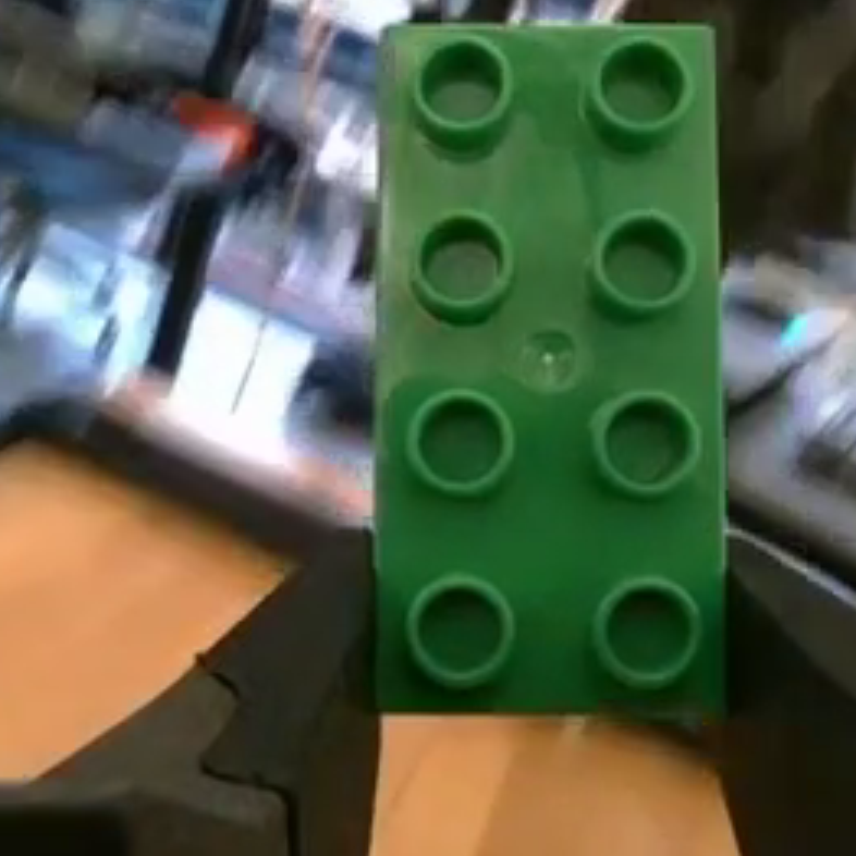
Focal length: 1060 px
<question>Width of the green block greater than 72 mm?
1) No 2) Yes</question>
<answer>1)</answer>
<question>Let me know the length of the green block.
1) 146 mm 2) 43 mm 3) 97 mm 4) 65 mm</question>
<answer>4)</answer>
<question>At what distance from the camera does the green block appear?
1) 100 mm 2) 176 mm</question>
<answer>1)</answer>
